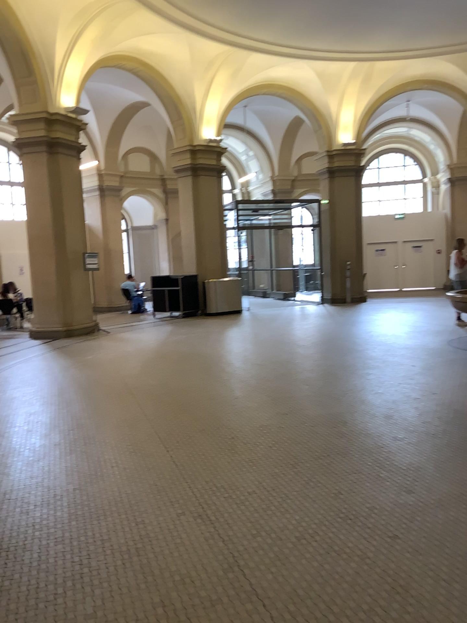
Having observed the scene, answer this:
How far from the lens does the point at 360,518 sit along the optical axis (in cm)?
283

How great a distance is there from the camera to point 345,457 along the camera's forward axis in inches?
145

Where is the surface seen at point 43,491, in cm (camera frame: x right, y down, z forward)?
(-124, 118, 336)

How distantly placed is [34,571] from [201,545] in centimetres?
81

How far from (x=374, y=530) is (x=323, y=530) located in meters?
0.26

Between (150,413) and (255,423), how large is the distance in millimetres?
1070

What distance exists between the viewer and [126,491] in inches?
130

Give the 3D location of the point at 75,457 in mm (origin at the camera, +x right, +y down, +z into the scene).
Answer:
(-1208, 1122, 3934)

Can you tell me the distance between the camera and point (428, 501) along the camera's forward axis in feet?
9.82

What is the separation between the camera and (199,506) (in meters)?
3.05

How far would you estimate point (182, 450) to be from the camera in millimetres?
3977

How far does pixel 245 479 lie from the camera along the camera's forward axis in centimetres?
339

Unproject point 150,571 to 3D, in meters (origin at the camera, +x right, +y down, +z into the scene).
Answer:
(-0.39, 1.23, 2.42)

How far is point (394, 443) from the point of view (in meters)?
3.92

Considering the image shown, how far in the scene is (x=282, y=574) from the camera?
92.8 inches
